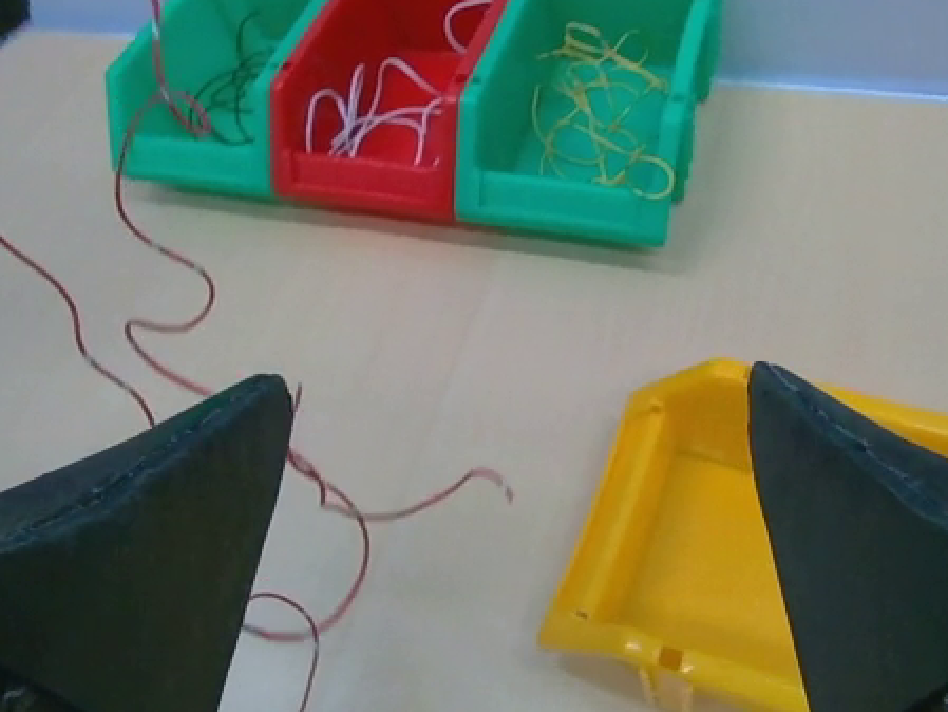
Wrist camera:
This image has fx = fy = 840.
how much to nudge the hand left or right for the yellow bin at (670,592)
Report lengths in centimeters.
5.9 cm right

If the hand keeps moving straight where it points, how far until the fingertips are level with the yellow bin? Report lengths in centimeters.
4.6 cm

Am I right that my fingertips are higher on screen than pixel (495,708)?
yes

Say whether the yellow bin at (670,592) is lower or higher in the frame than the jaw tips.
lower

